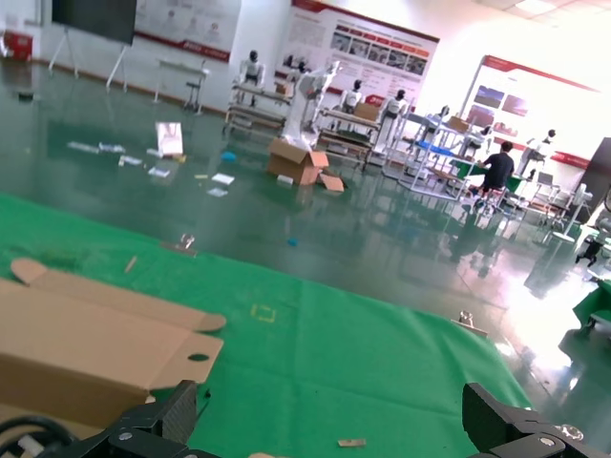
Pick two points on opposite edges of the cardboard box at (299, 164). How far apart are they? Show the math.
Actual span ≈ 62.8 cm
Edges: (270, 155), (319, 170)
Span in the image = √((319 − 270)² + (170 − 155)²) = 51 px
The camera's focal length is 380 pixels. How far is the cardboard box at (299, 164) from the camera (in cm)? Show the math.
Distance = focal length × actual span ÷ span in the image = 380 × 62.8 ÷ 51 = 467.9 cm
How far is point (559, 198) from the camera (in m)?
6.770
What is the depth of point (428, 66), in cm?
664.0
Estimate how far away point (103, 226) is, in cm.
72.4
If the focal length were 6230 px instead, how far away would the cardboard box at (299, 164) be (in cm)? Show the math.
Distance = focal length × actual span ÷ span in the image = 6230 × 62.8 ÷ 51 = 7671.5 cm
